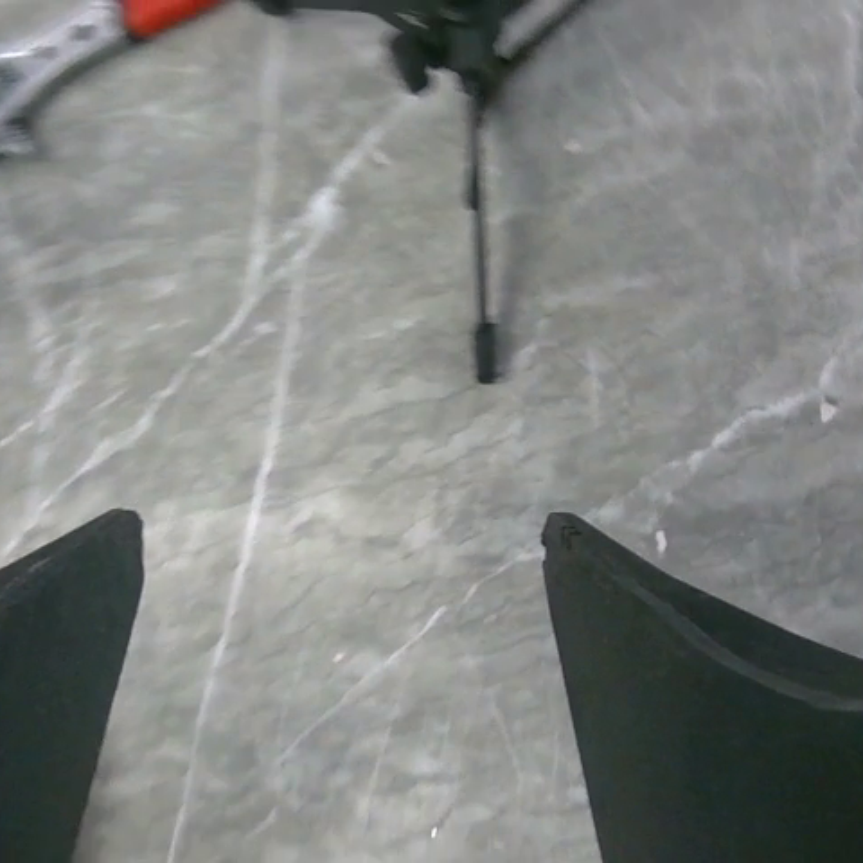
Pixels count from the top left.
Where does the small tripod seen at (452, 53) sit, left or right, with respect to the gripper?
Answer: Right
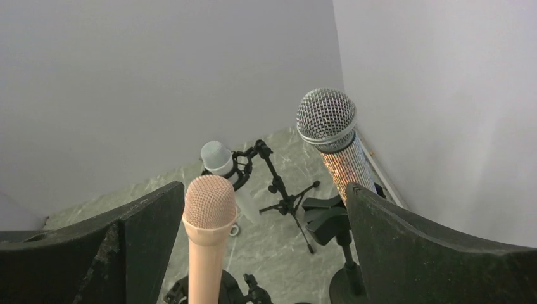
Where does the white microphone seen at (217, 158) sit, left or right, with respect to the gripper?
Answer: Left
